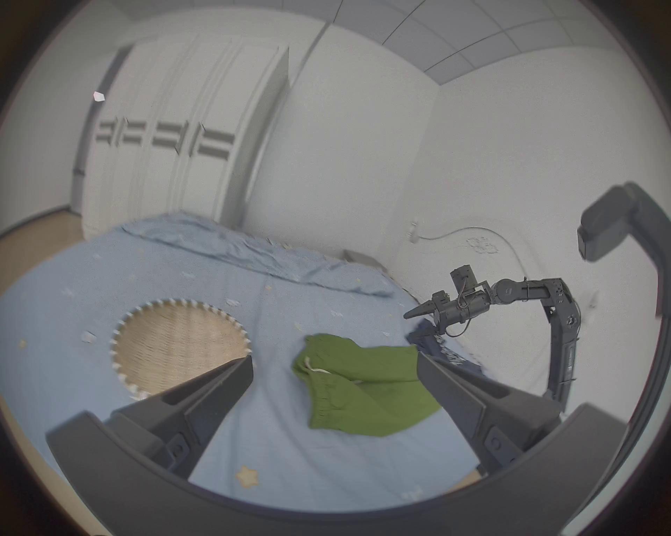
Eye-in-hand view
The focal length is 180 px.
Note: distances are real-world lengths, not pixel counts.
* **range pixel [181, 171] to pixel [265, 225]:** 0.92 m.
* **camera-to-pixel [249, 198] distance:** 1.59 m.
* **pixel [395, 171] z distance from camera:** 1.83 m.
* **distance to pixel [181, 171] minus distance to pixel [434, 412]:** 0.55 m.
